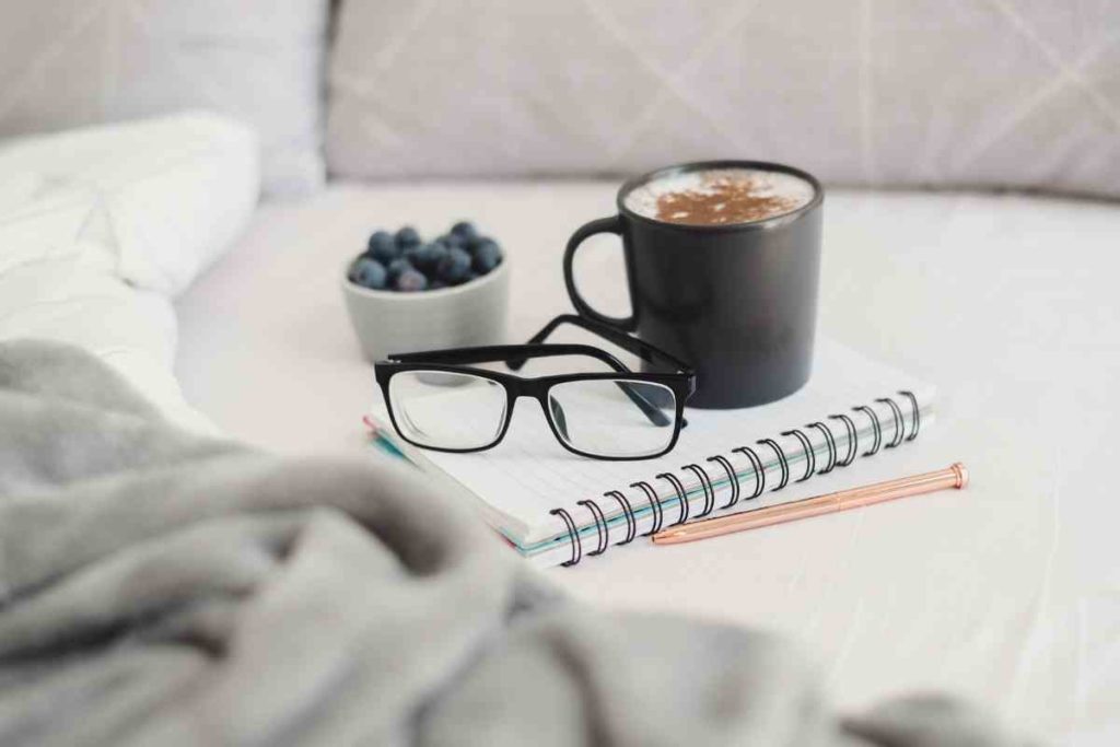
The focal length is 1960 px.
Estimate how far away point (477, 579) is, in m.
0.654
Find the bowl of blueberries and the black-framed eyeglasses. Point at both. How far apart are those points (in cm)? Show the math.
Bowl of blueberries: at (427, 290), depth ~ 99.1 cm
Black-framed eyeglasses: at (564, 399), depth ~ 90.9 cm
Difference across the image ~ 8.8 cm
Depth difference = 99.1 - 90.9 = 8.2 cm
Total distance = sqrt(difference across the image**2 + depth difference**2) = sqrt(8.8**2 + 8.2**2) = 12.0 cm
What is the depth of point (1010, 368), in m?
0.959
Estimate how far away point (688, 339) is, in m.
0.906
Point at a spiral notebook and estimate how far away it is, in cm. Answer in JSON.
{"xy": [688, 475], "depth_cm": 84.4}
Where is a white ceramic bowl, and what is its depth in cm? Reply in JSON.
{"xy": [429, 316], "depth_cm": 98.2}
